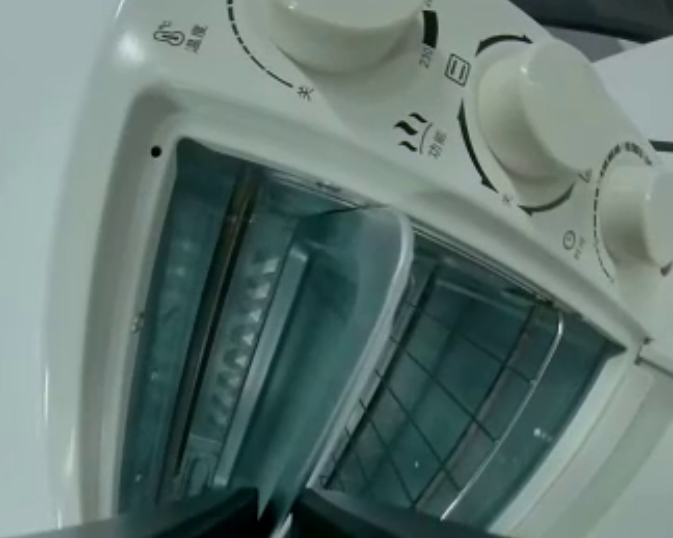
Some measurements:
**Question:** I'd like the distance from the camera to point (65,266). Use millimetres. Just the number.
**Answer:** 64

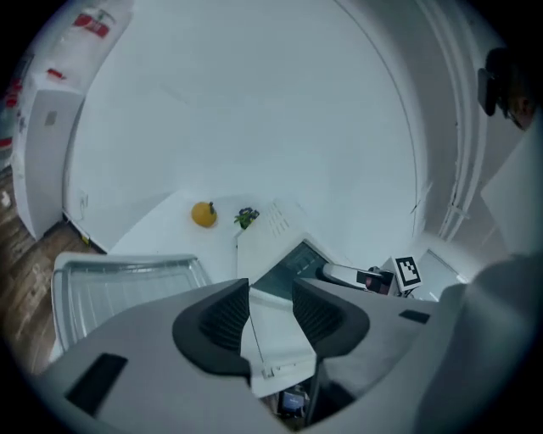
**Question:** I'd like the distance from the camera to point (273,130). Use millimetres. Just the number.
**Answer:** 463

